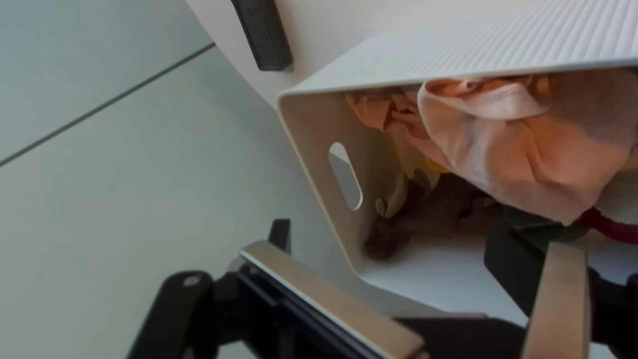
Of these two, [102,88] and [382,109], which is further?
[102,88]

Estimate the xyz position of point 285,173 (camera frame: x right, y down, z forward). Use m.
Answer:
(-0.079, -0.017, 0.824)

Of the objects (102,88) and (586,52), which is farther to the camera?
(102,88)

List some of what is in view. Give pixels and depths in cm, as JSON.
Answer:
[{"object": "peach cloth", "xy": [539, 150], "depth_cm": 25.7}]

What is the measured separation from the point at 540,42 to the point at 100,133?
76.0 centimetres

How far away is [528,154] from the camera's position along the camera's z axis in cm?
26.0

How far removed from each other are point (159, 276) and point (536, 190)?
60.6 cm

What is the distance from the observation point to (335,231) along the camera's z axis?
45.6 cm

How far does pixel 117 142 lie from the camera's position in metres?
0.731

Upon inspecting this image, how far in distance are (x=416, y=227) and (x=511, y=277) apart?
29.7 centimetres

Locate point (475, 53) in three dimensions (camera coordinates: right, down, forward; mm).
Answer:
(109, -90, 257)

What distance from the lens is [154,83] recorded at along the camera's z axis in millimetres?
818

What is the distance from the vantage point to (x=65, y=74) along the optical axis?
757 mm

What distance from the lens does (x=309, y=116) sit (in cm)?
39.1

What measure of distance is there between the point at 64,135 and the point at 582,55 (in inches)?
31.87

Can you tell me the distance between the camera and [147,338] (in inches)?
3.15

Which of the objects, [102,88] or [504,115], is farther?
[102,88]

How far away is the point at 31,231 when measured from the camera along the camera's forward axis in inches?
24.28
